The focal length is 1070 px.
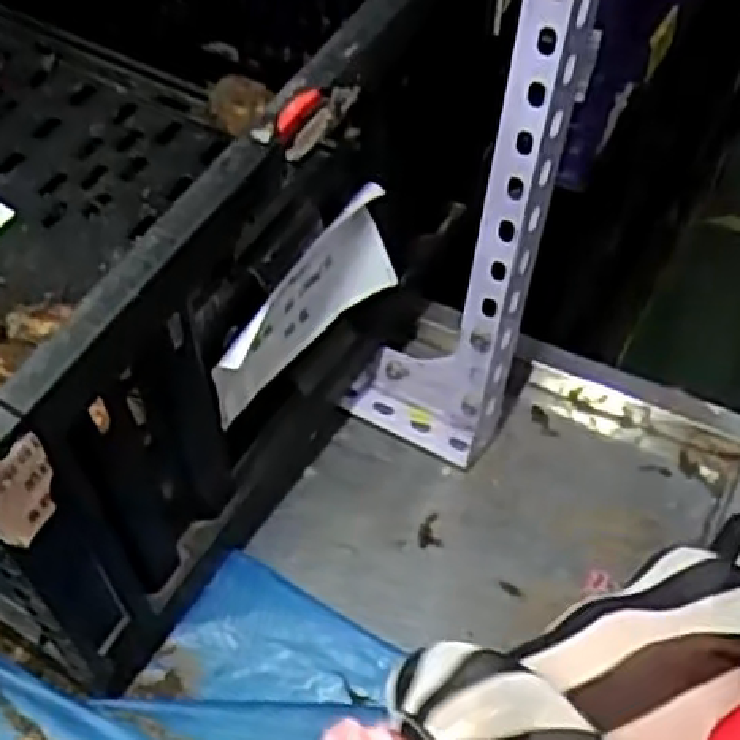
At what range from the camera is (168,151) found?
70.8 centimetres

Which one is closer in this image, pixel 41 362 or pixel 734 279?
pixel 41 362

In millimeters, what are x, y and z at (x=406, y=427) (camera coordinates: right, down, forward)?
(21, 34, 628)

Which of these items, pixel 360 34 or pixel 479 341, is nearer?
pixel 360 34

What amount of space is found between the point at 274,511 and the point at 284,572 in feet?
0.149

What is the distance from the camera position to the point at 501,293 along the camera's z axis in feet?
1.844

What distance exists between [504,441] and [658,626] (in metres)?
0.294

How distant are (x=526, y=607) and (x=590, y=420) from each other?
0.140 metres

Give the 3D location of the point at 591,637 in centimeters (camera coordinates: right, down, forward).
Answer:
(7.0, 8.5, 34.3)

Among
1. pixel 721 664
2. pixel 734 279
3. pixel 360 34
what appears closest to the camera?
pixel 721 664

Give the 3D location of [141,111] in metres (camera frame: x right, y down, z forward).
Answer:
(-0.156, -0.176, 0.732)

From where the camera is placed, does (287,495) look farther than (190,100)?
No

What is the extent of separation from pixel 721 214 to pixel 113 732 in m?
1.584

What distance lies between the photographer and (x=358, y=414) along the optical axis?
63.5 cm

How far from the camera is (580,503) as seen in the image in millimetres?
597

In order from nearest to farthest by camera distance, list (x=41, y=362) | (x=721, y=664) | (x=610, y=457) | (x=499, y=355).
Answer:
(x=721, y=664), (x=41, y=362), (x=499, y=355), (x=610, y=457)

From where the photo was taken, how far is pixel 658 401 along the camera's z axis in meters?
0.629

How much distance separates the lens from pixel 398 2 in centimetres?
45.3

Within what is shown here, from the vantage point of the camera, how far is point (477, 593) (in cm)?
56.5

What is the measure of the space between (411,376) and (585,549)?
0.141 m

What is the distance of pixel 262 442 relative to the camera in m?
0.564

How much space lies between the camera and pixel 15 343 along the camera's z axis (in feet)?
1.920

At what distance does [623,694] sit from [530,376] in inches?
13.62
